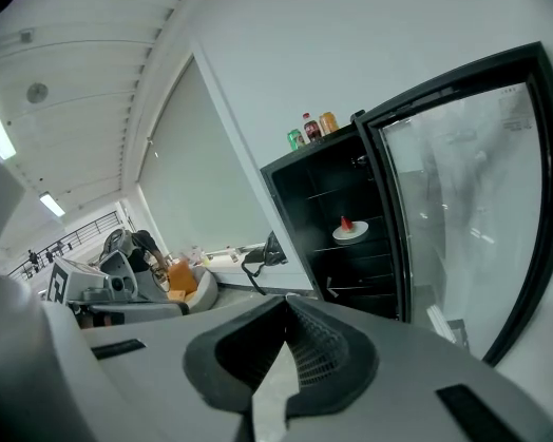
Operator: Could you estimate how far the plate at column 358, row 231 is from the camera (cm)? Return JSON.
Robot: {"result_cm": 60.3}
Operator: Could you estimate how far pixel column 239, row 284 is from the camera (cm)? Return JSON.
Robot: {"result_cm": 175.8}
Operator: Could you estimate how far pixel column 389, row 229 is from the camera (cm)? Return JSON.
Robot: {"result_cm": 36.6}
Operator: Could you estimate how far pixel column 239, row 299 is from the camera (cm)? Return JSON.
Robot: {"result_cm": 162.1}
